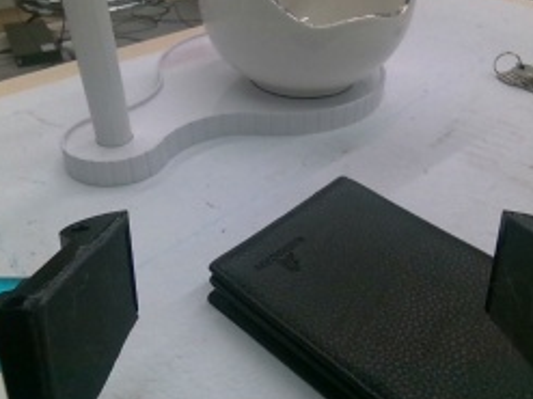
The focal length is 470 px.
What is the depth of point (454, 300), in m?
0.18
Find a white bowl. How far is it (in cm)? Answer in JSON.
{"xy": [305, 31], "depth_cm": 25.4}
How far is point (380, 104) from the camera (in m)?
0.34
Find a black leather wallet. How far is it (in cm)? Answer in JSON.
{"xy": [350, 285], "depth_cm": 18.3}
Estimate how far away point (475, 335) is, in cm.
16.8
